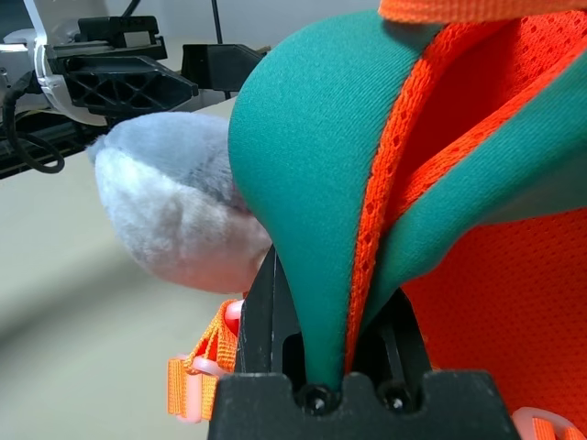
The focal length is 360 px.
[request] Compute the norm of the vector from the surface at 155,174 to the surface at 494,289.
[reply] 0.131 m
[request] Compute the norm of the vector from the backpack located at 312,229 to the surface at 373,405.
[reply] 0.032 m
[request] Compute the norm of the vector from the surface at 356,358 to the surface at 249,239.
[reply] 0.062 m
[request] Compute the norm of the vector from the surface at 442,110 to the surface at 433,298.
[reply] 0.086 m
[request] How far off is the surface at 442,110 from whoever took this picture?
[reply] 0.072 m
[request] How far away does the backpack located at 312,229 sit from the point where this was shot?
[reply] 0.071 m
